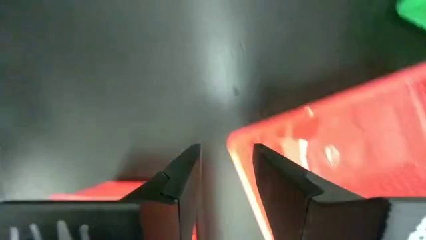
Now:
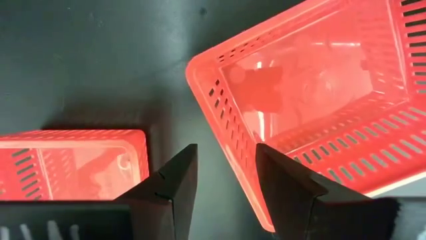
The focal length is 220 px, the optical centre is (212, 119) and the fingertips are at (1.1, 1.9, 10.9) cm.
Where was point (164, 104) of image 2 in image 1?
[209, 167]
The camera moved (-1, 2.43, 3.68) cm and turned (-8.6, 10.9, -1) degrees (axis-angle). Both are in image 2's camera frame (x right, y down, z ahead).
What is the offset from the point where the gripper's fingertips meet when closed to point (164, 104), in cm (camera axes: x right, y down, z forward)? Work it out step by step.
Same point in image 1: (209, 167)
Lens distortion: small
With the camera's turn undone = (209, 167) rotated by (8.6, -10.9, 1) degrees = (166, 133)
Shift in y = 133 − 104 = 29 px
Pixels from centre = 133 − 119 = 14 px
Depth = (focal length × move down − pixels from centre × move ahead) / shift = (220 × 2.43 − 14 × 3.68) / 29 = (534.6 − 51.52) / 29 = 483.08 / 29 = 16.7 cm
Right of the camera = (x − centre x) × depth / focal length = (164 − 212) × 16.7 / 220 = -3.6 cm
Down from the camera = (y − centre y) × depth / focal length = (104 − 119) × 16.7 / 220 = -1.1 cm
From the fingertips = (right, down, depth) − fingertips = (-3.6, -1.1, 16.7) − (1.1, 1.9, 10.9) = (-4.7, -3.0, 5.8) cm
Is that point where the fingertips would close? no
